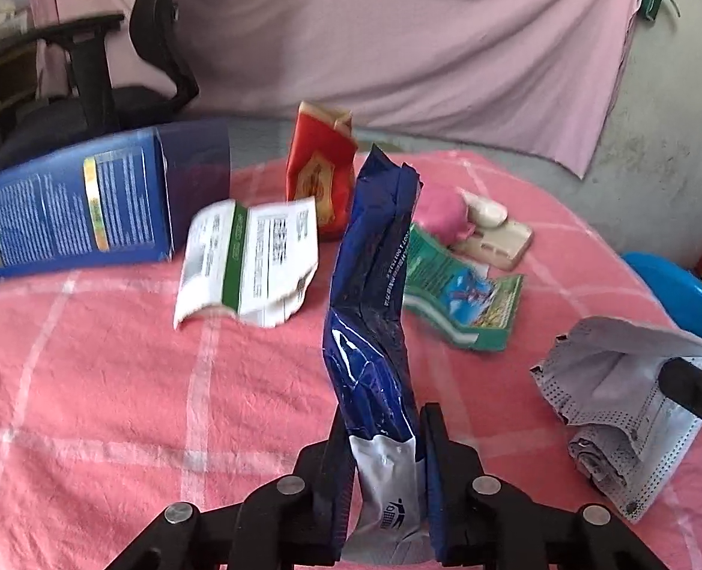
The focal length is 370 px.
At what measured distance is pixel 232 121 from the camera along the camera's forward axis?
0.975 meters

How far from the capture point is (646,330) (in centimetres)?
10.2

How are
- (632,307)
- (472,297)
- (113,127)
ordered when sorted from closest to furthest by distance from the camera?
(472,297) → (632,307) → (113,127)

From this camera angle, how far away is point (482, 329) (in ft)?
0.524

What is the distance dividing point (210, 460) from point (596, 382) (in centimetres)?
15.0

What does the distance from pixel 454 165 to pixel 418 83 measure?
0.716m

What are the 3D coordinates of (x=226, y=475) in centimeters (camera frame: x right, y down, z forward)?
(-4.5, 6.5, 11.1)

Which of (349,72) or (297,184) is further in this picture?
(349,72)

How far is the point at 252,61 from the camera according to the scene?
83.6cm

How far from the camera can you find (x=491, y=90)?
90.6 centimetres

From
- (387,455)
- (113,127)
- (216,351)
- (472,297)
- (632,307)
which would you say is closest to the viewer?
(387,455)

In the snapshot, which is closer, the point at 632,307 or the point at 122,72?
the point at 632,307

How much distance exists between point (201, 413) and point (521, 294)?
177mm

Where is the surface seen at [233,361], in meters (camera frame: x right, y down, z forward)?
(-0.050, 0.031, 0.148)

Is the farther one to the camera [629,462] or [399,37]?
[399,37]

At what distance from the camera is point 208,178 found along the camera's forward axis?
0.235 metres

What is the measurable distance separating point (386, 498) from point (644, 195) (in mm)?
1687

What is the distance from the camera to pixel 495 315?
0.546ft

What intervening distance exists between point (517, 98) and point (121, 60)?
1162mm

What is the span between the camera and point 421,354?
154mm

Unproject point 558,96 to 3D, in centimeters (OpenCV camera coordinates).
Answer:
(63.0, -61.6, 91.5)

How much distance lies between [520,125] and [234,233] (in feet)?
3.634

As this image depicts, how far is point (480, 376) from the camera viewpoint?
0.147 metres
